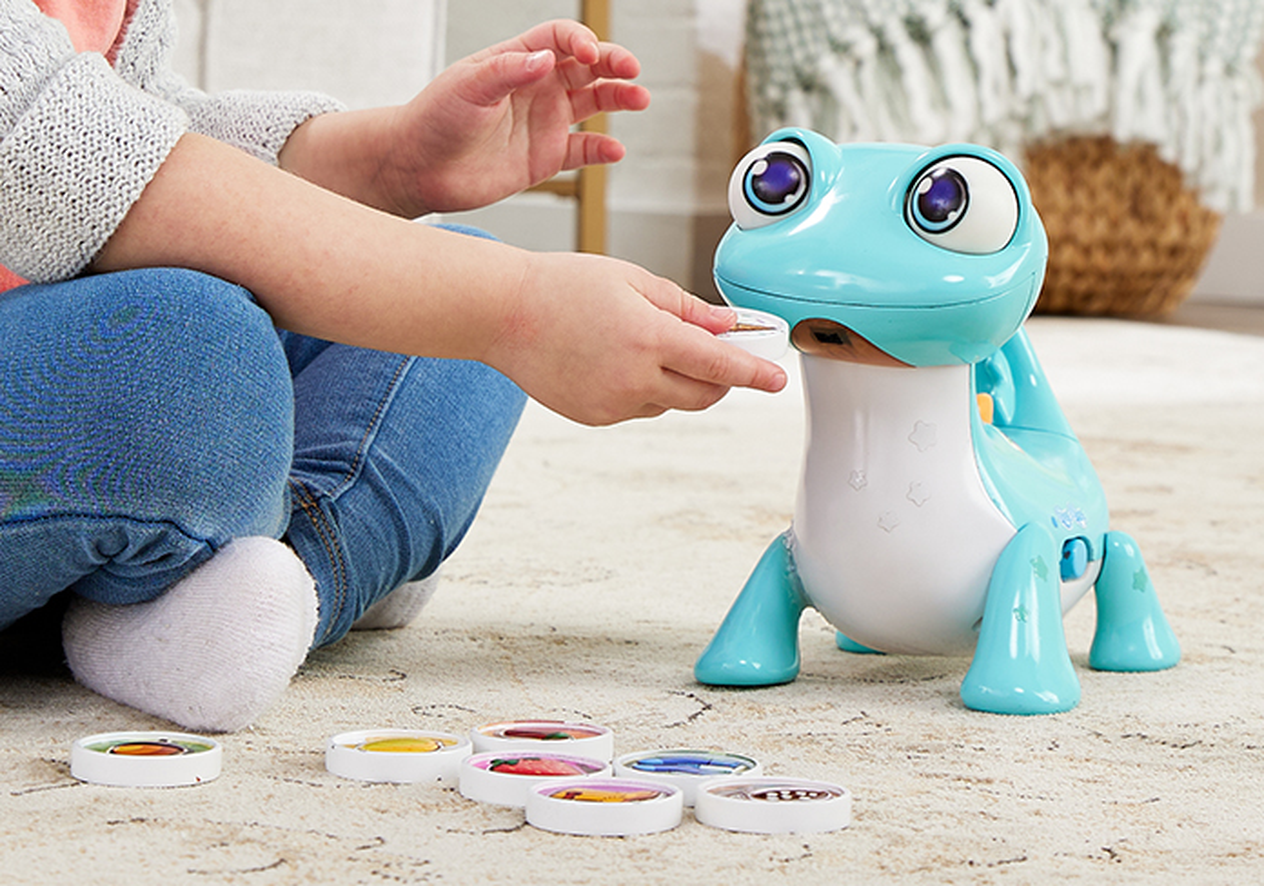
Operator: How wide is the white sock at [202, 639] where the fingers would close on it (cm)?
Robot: roughly 6.2 centimeters
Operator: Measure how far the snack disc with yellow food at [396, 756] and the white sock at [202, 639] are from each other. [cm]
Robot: About 10.6 centimeters, straight-line.
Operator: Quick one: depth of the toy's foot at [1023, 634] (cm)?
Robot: It's about 93.9 centimeters away.
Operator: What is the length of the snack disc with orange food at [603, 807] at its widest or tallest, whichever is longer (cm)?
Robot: About 5.3 centimeters, I think.
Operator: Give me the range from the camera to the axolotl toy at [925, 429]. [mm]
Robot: Around 953 millimeters.
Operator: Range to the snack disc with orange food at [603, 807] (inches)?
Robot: Roughly 30.2 inches from the viewpoint.
